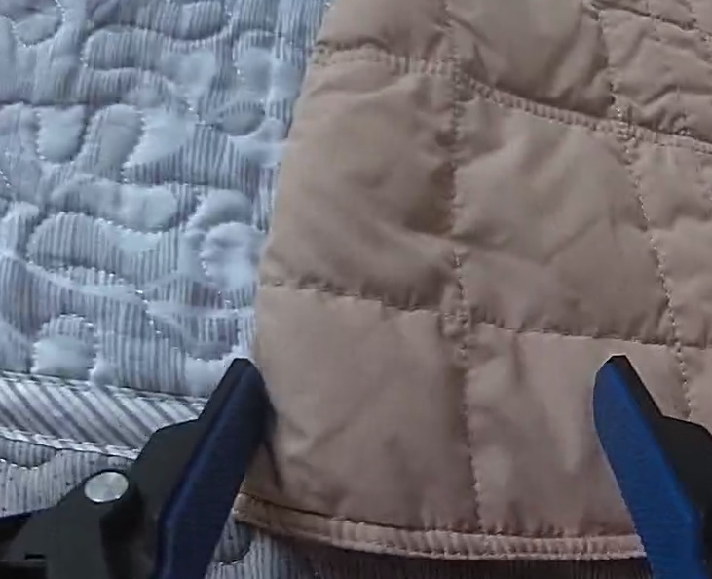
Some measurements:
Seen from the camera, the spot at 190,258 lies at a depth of 0.15 meters.
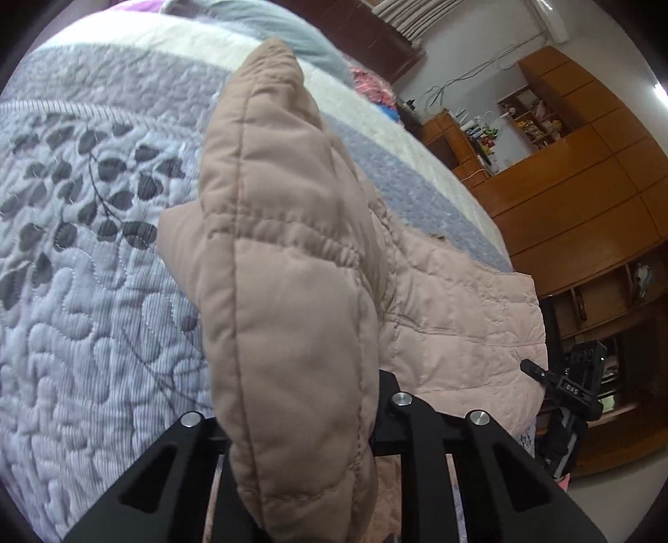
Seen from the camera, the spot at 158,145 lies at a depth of 0.15 meters.
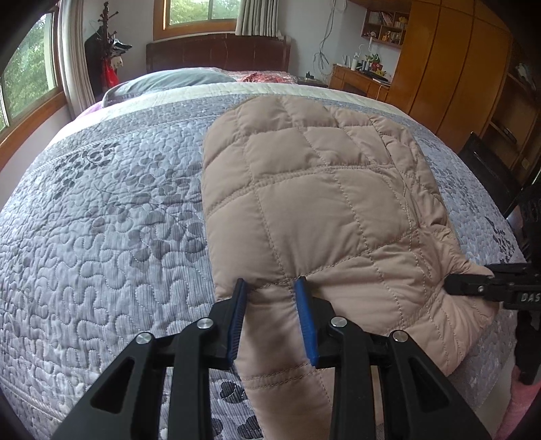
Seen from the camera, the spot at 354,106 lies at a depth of 0.51 meters.
